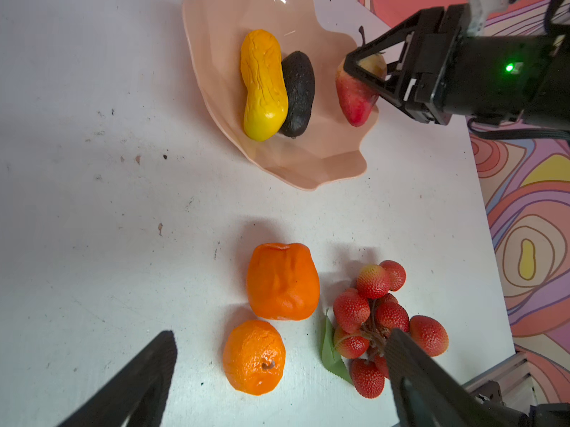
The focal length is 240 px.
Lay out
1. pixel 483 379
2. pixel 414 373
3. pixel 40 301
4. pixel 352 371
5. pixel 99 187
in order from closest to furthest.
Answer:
pixel 414 373
pixel 40 301
pixel 99 187
pixel 352 371
pixel 483 379

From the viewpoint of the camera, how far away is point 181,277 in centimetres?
22.0

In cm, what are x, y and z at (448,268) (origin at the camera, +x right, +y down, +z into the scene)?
(32.4, 10.2, 48.9)

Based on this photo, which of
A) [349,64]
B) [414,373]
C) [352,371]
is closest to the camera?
[414,373]

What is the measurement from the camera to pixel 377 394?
0.282 m

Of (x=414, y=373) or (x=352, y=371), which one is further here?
(x=352, y=371)

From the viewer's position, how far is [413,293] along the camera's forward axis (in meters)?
0.411

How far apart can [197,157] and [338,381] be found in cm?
29.5

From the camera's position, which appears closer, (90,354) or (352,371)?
(90,354)

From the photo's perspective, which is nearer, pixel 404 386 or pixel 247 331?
pixel 404 386

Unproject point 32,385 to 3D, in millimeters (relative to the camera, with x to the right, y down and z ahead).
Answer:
(-171, 109, 157)

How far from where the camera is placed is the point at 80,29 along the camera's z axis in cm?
21.0

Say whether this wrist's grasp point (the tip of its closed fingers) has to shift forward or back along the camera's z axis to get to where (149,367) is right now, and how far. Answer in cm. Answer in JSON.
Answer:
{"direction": "back", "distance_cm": 1.9}

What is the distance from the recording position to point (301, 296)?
207mm

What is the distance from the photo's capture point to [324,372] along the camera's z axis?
0.937ft

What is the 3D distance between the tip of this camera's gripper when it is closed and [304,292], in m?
0.116

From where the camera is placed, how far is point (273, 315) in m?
0.212

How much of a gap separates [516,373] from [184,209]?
2.568 ft

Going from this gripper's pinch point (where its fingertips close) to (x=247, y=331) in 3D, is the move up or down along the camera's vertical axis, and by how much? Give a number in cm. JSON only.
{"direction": "down", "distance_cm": 4.9}

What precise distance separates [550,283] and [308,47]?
29.37 inches

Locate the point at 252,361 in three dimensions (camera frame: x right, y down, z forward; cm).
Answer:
(-2.8, 11.6, 20.2)

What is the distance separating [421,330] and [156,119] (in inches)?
13.47

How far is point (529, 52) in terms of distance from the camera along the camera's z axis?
185mm

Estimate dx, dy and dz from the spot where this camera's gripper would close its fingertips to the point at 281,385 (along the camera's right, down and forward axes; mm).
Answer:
(0, 119, 159)

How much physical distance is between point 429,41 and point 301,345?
11.98 inches

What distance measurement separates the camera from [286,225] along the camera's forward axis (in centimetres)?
29.5

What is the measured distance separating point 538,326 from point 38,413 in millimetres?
901
